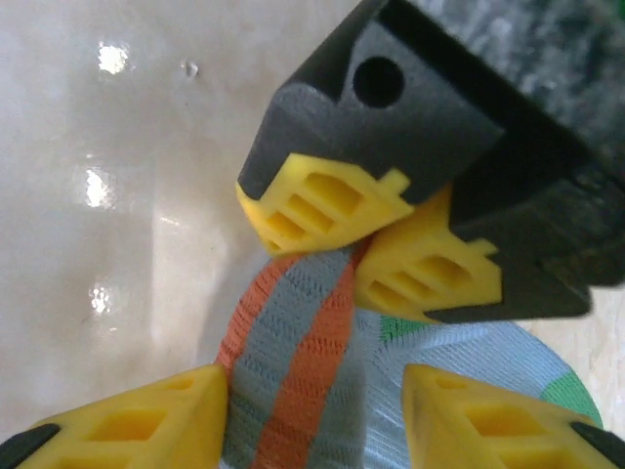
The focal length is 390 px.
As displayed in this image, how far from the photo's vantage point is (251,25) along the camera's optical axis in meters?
0.120

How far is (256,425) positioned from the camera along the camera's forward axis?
8.5 cm

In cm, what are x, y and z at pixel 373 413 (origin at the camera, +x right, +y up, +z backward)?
(2.1, -6.0, -13.1)

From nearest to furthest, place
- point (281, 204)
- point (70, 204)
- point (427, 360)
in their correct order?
point (281, 204) → point (70, 204) → point (427, 360)

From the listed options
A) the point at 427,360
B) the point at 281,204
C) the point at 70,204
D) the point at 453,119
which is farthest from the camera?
the point at 427,360

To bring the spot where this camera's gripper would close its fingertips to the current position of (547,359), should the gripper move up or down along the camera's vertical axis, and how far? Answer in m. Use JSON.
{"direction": "down", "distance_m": 0.024}

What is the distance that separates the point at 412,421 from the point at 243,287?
0.195 feet

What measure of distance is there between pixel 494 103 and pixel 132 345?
99 millimetres

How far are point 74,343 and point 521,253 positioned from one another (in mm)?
99

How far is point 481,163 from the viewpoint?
56mm

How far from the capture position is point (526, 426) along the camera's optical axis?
0.067 metres

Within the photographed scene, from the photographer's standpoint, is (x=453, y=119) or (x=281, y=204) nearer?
(x=453, y=119)

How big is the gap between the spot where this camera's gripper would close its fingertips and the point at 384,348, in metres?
0.049

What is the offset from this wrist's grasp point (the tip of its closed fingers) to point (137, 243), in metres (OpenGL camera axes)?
(-0.047, 0.034, -0.008)

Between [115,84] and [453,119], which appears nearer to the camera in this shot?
[453,119]

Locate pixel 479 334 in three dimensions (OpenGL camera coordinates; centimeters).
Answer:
(7.1, -4.1, -16.3)

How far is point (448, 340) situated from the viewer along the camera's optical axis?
153mm

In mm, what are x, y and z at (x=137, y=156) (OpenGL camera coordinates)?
(-47, 22, -101)

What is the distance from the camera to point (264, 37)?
0.122 metres

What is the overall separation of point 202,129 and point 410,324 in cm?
9.7

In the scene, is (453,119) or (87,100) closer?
(453,119)

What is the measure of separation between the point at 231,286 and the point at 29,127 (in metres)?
0.064

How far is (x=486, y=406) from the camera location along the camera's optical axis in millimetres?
71

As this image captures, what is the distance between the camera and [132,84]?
0.331 feet

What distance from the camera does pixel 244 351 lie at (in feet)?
0.287

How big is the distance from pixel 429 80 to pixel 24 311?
98mm

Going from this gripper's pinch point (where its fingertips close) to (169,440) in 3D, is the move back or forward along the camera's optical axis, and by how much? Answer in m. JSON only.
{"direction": "back", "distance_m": 0.033}
